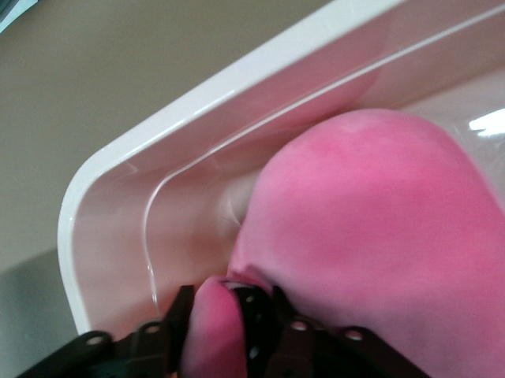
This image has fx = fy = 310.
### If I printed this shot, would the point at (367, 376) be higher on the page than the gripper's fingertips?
no

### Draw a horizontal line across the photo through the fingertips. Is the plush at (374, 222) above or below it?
above

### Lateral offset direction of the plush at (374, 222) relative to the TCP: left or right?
right

